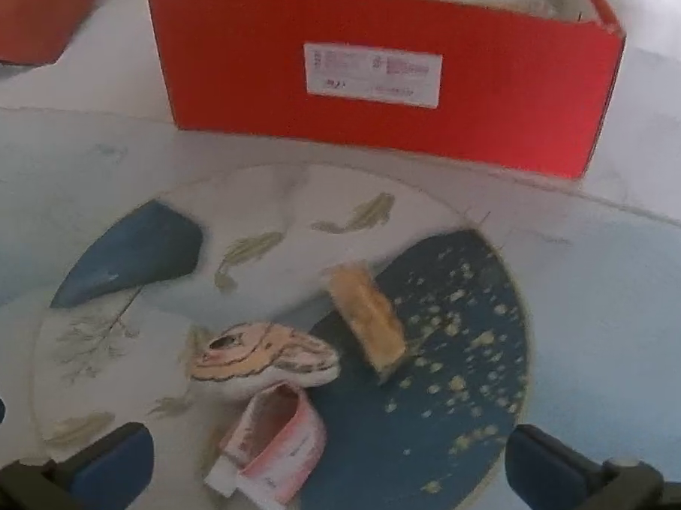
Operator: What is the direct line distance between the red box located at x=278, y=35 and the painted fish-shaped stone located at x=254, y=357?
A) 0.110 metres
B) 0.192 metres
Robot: B)
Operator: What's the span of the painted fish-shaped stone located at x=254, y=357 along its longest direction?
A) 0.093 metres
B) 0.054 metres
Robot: B)
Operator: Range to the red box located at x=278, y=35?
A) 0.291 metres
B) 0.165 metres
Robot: A)
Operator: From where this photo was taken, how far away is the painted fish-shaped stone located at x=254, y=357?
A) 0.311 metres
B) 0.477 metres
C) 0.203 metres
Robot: C)
